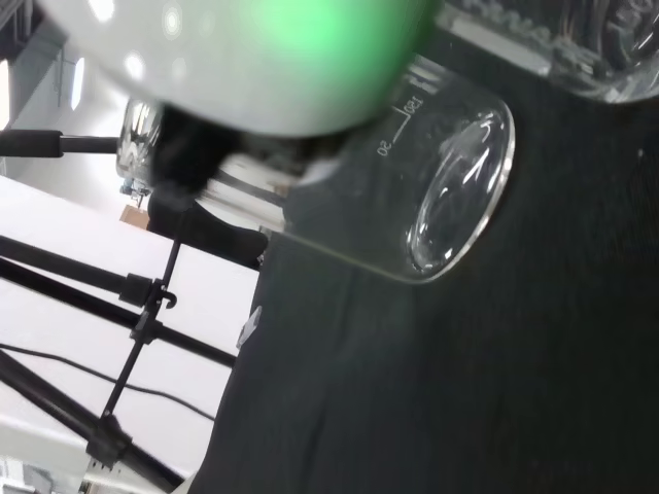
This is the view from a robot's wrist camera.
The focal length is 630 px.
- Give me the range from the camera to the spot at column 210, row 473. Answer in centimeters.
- roughly 38.7 centimeters
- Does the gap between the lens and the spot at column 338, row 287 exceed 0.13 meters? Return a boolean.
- true
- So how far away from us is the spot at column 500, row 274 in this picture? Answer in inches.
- roughly 5.9 inches
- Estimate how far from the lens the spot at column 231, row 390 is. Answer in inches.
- roughly 17.1 inches
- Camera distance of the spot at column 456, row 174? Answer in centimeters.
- roughly 19.8 centimeters
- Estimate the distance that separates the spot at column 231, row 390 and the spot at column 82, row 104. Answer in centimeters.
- roughly 681.0 centimeters
